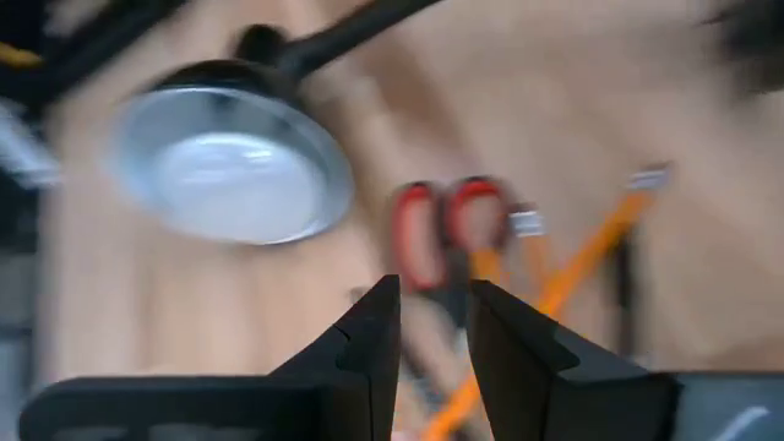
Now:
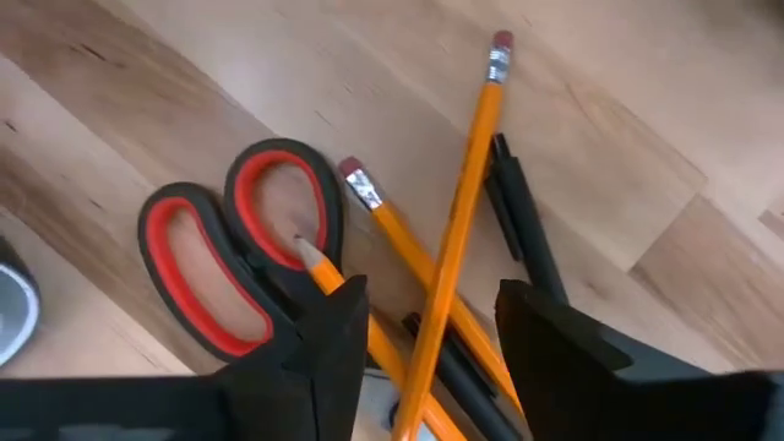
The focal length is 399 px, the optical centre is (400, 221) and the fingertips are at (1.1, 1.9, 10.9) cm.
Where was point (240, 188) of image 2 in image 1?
[458, 195]
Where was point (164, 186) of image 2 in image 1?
[416, 181]
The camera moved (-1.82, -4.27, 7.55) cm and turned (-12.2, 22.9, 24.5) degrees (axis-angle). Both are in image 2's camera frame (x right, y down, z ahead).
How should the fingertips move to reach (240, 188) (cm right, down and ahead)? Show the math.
Same point in image 1: (458, 195)
Lens distortion: small
Corrected for the turn = (458, 195) rotated by (12.2, -22.9, -24.5) degrees = (263, 119)
Shift in y = 119 − 188 = -69 px
Pixels from centre = 119 − 221 = -102 px
Depth = (focal length × move down − pixels from centre × move ahead) ÷ shift = (399 × (-4.27) − (-102) × 7.55) ÷ (-69) = (-1703.73 − (-770.1)) ÷ (-69) = -933.63 ÷ (-69) = 13.5 cm
Right of the camera = (x − centre x) × depth ÷ focal length = (240 − 400) × 13.5 ÷ 399 = -5.4 cm
Down from the camera = (y − centre y) × depth ÷ focal length = (188 − 221) × 13.5 ÷ 399 = -1.1 cm
From the fingertips = (right, down, depth) − fingertips = (-5.4, -1.1, 13.5) − (1.1, 1.9, 10.9) = (-6.5, -3.0, 2.6) cm
Is that point where the fingertips would close? no
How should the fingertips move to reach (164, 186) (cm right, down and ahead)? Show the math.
Same point in image 1: (416, 181)
Lens distortion: small
Corrected for the turn = (416, 181) rotated by (12.2, -22.9, -24.5) degrees = (210, 120)
Shift in y = 120 − 186 = -66 px
Pixels from centre = 120 − 221 = -101 px
Depth = (focal length × move down − pixels from centre × move ahead) ÷ shift = (399 × (-4.27) − (-101) × 7.55) ÷ (-66) = (-1703.73 − (-762.55)) ÷ (-66) = -941.18 ÷ (-66) = 14.3 cm
Right of the camera = (x − centre x) × depth ÷ focal length = (164 − 400) × 14.3 ÷ 399 = -8.5 cm
Down from the camera = (y − centre y) × depth ÷ focal length = (186 − 221) × 14.3 ÷ 399 = -1.3 cm
From the fingertips = (right, down, depth) − fingertips = (-8.5, -1.3, 14.3) − (1.1, 1.9, 10.9) = (-9.6, -3.2, 3.4) cm
Is that point where the fingertips would close? no
